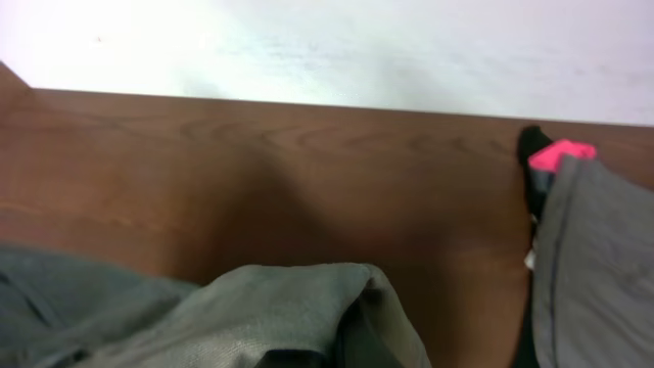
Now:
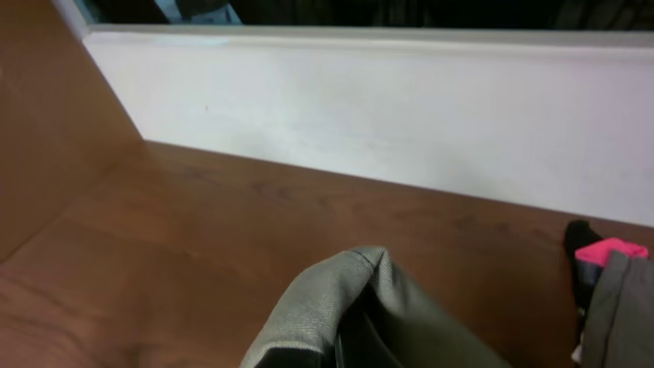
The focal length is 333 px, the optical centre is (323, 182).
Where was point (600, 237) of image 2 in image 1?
[550, 141]
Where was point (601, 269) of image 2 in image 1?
[553, 175]
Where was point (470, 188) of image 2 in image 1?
[422, 104]
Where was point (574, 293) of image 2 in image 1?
[528, 202]
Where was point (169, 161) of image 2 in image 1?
[70, 111]
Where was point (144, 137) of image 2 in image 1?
[32, 86]
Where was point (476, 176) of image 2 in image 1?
[428, 89]
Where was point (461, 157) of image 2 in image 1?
[411, 70]
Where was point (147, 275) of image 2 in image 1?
[73, 253]
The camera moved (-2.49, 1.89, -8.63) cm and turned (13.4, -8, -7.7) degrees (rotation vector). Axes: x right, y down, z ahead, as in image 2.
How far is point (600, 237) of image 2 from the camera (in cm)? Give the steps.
In image 1: (550, 141)
Lens distortion: small
Corrected for the turn = (550, 141) rotated by (-13.4, 8, 7.7) degrees = (627, 257)
Parallax in x = 627 - 600 = 27 px
Pixels from centre = 627 - 323 = 304 px
Depth = (focal length × move right - pixels from centre × move ahead) / parallax = (333 × (-2.49) - 304 × (-8.63)) / 27 = (-829.17 - (-2623.52)) / 27 = 1794.35 / 27 = 66.5 cm
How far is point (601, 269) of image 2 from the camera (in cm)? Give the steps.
In image 1: (553, 175)
Lens distortion: small
Corrected for the turn = (553, 175) rotated by (-13.4, 8, 7.7) degrees = (633, 298)
Parallax in x = 633 - 601 = 32 px
Pixels from centre = 633 - 323 = 310 px
Depth = (focal length × move right - pixels from centre × move ahead) / parallax = (333 × (-2.49) - 310 × (-8.63)) / 32 = (-829.17 - (-2675.3)) / 32 = 1846.13 / 32 = 57.7 cm
